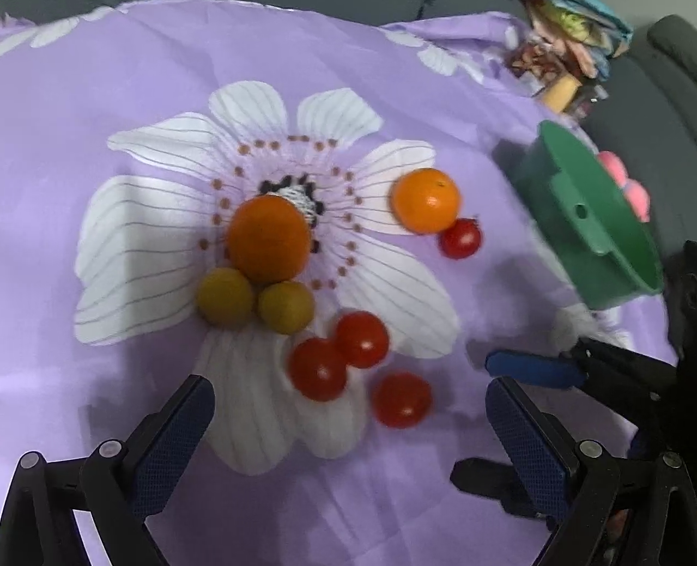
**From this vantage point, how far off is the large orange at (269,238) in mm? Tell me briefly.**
Close to 145 mm.

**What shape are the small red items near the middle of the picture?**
They are round, like little balls.

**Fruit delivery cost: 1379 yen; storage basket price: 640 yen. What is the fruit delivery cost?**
1379 yen

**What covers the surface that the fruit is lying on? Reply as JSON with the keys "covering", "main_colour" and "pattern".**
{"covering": "cloth", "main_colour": "light purple", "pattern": "large white flowers"}

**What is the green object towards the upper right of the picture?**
It is a green plastic bowl or basin.

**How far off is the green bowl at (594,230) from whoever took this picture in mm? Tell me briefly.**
Maybe 194 mm.

